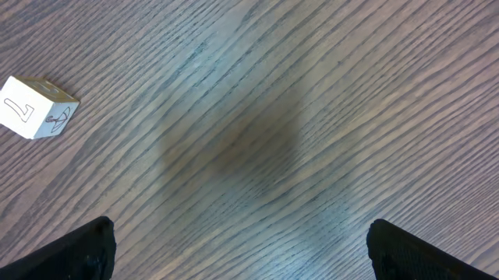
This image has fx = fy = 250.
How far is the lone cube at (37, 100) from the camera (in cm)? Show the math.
Physical size ≈ 4.2 cm
Edges: (17, 133), (49, 82)
Size in the image = sqrt((49 - 17)^2 + (133 - 82)^2) = 60 px
Distance from the camera = focal length * physical size / size in the image = 250 * 4.2 / 60 = 17.5 cm
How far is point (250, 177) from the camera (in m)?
0.20
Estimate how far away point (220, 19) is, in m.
0.18
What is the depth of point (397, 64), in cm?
19.6
